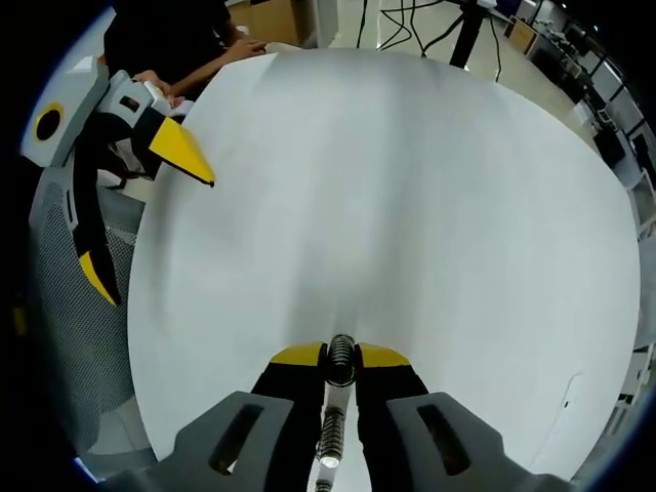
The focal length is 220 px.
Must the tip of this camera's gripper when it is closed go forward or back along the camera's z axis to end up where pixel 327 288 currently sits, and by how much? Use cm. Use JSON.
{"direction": "forward", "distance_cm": 3.2}

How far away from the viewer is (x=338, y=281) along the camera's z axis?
0.158 meters

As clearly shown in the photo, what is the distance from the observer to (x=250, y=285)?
160mm

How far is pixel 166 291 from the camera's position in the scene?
6.41 inches

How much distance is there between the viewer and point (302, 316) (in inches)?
6.06

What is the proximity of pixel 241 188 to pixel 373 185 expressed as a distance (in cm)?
11.7

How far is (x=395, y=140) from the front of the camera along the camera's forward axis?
7.08 inches

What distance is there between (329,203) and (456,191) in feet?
0.372

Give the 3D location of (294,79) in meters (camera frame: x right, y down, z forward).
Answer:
(-0.053, -0.217, 0.208)

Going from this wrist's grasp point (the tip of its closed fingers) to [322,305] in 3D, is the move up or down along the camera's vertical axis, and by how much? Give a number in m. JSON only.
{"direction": "up", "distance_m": 0.022}

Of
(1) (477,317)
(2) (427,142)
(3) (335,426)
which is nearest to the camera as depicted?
(3) (335,426)

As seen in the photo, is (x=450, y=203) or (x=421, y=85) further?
(x=421, y=85)

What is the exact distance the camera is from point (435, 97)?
192 millimetres

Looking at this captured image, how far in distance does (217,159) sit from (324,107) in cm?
12.4

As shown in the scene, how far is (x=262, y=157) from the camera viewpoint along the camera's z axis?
18.4 centimetres

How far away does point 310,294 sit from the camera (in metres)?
0.157

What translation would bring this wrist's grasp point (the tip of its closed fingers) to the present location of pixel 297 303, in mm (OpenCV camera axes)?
(-33, -23, 30)

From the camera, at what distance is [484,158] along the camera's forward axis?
0.174m

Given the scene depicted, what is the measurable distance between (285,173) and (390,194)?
9.1 centimetres

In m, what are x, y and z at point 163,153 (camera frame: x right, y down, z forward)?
(-0.091, -0.051, 0.078)

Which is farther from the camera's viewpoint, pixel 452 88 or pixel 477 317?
pixel 452 88

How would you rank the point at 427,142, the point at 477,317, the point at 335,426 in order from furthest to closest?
1. the point at 427,142
2. the point at 477,317
3. the point at 335,426

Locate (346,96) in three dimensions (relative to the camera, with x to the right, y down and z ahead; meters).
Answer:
(0.011, -0.169, 0.195)

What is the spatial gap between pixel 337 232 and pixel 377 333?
8.2 centimetres

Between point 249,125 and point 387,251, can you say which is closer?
point 387,251

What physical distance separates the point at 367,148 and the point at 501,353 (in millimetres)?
224

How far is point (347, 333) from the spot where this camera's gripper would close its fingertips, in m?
0.024
